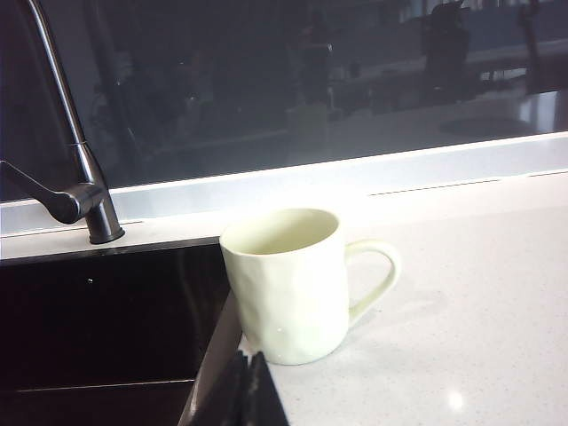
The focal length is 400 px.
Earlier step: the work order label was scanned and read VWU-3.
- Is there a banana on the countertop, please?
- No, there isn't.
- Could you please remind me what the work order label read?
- It read VWU-3.
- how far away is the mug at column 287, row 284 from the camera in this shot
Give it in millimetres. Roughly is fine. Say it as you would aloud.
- two hundred sixty-five millimetres
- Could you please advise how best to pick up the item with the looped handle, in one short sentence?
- Grip it gently by its handle and keep it upright as you lift it.
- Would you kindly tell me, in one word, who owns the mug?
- Unknown
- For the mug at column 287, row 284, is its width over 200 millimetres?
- nope
